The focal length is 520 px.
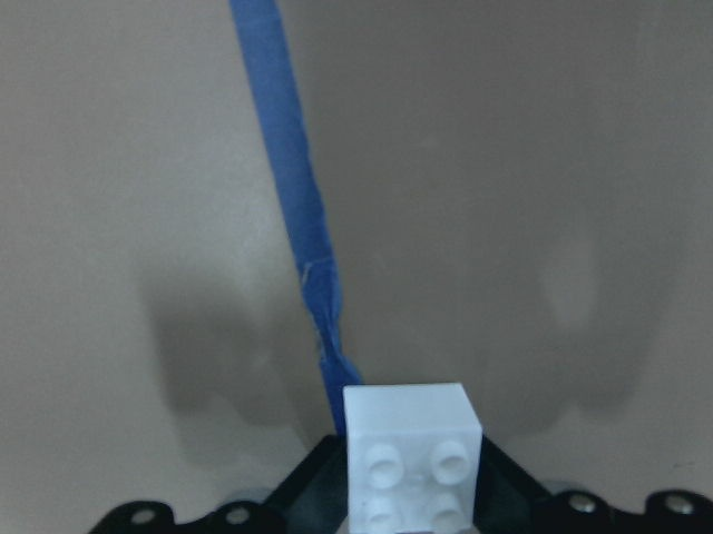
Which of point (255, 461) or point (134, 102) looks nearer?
point (134, 102)

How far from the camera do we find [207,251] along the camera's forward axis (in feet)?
0.41

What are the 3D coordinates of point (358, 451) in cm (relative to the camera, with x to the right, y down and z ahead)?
(0.0, 4.3, 12.2)

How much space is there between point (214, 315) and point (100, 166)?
4.4cm

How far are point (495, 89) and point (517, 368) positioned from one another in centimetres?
7.3

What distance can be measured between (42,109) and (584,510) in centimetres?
14.4

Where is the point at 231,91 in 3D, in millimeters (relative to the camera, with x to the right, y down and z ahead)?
(-29, -40, 115)

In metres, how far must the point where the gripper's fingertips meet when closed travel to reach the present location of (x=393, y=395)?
0.04

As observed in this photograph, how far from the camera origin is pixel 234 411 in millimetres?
141

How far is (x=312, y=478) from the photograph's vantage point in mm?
118

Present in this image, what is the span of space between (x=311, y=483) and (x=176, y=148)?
82 mm

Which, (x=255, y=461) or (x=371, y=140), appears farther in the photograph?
(x=255, y=461)

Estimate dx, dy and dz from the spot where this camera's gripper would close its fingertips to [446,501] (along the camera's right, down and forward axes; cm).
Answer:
(0.9, -0.1, -3.5)

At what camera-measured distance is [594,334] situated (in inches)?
5.46

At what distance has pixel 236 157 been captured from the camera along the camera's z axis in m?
0.12

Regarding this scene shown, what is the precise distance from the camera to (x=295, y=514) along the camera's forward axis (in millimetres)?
108

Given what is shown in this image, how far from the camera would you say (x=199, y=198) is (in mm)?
122

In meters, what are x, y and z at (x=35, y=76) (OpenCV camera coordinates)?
(-0.071, -0.042, 0.112)

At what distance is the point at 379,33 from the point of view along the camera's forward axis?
113mm

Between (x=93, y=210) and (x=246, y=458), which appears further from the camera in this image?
(x=246, y=458)

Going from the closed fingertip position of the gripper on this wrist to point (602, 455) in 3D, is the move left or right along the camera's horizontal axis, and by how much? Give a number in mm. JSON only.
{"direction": "right", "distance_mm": 59}

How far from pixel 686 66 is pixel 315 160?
0.09 m

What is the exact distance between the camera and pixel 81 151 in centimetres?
11.8

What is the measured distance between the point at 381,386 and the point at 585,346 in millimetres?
56
